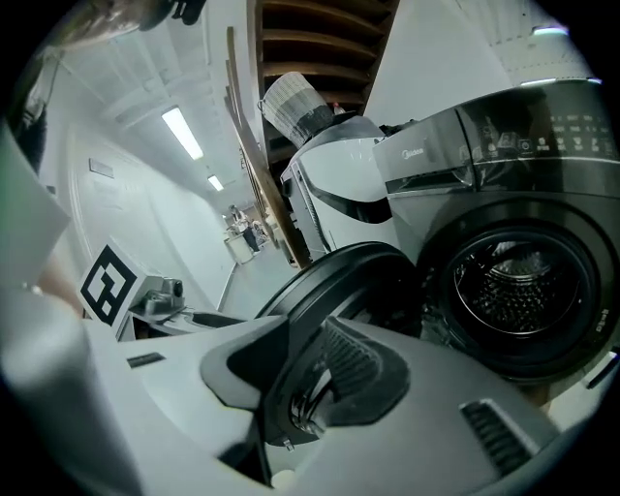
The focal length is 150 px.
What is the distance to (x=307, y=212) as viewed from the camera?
0.88 metres

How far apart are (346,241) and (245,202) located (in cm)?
521.1

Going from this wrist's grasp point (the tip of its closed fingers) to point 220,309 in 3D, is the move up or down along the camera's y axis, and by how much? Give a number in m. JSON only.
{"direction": "down", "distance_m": 0.842}

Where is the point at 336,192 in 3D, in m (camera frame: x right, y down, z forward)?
(0.121, -0.249, 0.645)

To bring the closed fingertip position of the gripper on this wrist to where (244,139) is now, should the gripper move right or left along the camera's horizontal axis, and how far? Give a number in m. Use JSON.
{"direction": "left", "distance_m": 0.713}

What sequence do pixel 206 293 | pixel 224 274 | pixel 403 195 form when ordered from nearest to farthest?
pixel 403 195, pixel 206 293, pixel 224 274

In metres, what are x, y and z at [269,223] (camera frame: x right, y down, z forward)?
(-0.608, -0.348, 2.139)

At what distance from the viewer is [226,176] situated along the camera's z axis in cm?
396.5

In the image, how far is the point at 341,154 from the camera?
56.1cm

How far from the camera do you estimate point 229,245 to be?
394.2cm

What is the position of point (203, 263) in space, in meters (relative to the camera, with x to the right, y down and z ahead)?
(-1.750, 0.288, 2.098)

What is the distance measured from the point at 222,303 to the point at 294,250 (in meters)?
1.43

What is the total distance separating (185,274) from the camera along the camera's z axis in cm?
138.5

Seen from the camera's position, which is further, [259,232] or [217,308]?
[259,232]

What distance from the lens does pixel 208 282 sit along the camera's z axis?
76.66 inches

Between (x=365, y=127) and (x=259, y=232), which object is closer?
(x=365, y=127)

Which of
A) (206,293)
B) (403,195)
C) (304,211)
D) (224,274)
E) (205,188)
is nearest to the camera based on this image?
(403,195)

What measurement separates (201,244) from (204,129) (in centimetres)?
198.7

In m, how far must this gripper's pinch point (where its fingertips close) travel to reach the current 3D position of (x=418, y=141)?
0.32

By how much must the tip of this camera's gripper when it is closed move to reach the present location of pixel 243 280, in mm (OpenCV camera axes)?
(-1330, 630, 2648)

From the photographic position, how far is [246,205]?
5010mm

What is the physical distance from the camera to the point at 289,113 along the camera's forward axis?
69.1cm

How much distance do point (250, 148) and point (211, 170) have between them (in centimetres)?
276.7

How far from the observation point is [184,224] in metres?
1.98

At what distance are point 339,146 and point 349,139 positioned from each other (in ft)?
0.19

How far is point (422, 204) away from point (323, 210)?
0.54 metres
